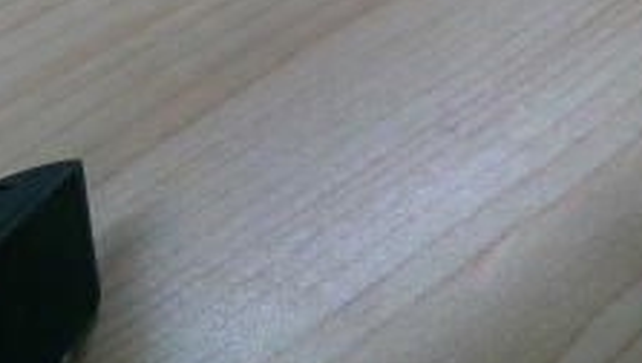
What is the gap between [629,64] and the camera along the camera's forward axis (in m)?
0.148

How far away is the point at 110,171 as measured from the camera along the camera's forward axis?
0.459ft

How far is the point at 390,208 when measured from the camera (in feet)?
0.442

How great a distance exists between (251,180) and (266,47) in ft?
0.117

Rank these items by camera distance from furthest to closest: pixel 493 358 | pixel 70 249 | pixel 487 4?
pixel 487 4 → pixel 493 358 → pixel 70 249

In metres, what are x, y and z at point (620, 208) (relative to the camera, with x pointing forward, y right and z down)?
(0.133, 0.064, 0.006)

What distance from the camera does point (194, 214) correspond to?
0.444ft

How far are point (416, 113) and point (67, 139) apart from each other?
0.080 m

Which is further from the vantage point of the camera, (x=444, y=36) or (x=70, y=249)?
(x=444, y=36)

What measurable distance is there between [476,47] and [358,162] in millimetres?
43

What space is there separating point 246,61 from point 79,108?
0.041m

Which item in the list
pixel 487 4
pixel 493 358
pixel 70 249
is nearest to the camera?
pixel 70 249

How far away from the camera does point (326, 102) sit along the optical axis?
14.6 centimetres

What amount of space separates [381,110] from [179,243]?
0.054 metres

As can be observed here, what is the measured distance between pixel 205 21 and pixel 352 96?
4.3cm

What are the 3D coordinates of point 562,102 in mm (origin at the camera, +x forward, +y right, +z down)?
(144, 57, -19)

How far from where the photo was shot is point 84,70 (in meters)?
0.151

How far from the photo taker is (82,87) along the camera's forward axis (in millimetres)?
149

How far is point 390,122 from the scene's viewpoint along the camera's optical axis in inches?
5.64

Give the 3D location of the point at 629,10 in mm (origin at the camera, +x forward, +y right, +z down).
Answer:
(155, 78, -44)

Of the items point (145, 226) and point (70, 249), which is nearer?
point (70, 249)

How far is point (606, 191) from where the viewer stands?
0.443 ft
